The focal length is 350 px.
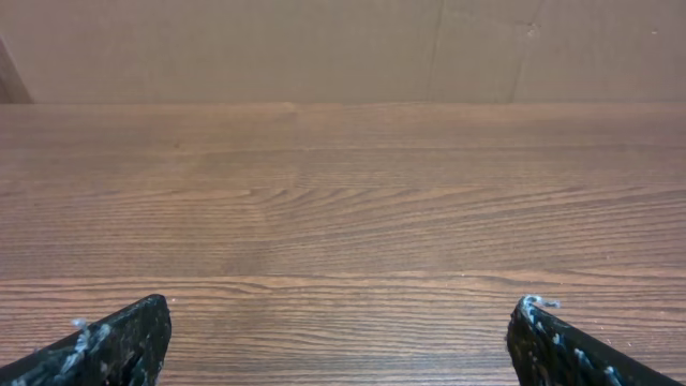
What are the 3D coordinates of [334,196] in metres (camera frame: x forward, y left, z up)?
(0.375, 0.011, -0.003)

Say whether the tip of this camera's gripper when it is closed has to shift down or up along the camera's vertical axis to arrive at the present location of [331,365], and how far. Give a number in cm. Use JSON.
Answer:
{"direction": "down", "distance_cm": 7.7}

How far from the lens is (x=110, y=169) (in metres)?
0.415

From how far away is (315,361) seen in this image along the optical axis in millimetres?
228

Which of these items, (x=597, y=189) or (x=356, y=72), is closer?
(x=597, y=189)

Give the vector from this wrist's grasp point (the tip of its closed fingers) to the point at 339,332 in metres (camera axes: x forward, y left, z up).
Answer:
(0.150, 0.003, -0.064)

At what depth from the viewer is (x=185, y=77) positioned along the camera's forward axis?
22.21 inches

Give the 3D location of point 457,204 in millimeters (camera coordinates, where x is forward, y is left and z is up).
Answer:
(364, -117, -10)

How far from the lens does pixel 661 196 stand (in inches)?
14.89

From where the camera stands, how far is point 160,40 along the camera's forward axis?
53.1 centimetres

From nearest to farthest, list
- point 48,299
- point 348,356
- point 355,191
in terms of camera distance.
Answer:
point 348,356, point 48,299, point 355,191

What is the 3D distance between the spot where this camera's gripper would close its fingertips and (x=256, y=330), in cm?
17.4

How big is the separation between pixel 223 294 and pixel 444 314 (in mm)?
169

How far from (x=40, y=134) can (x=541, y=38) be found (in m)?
0.762

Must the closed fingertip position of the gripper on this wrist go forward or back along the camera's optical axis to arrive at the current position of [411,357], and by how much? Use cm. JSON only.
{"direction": "forward", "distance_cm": 13.5}

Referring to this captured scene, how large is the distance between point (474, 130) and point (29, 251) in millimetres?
529

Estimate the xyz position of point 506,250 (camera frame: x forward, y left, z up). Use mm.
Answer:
(310, -145, -50)

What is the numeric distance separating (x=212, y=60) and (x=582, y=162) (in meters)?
0.550

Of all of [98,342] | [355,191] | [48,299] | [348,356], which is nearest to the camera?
[98,342]

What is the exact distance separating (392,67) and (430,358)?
1.506ft

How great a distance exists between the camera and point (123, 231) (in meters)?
0.329

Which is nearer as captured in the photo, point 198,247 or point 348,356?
point 348,356

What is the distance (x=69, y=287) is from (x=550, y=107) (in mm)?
676

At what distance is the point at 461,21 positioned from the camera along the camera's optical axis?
20.77 inches

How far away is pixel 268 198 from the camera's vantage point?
37.1cm

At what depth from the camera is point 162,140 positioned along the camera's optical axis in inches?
18.77
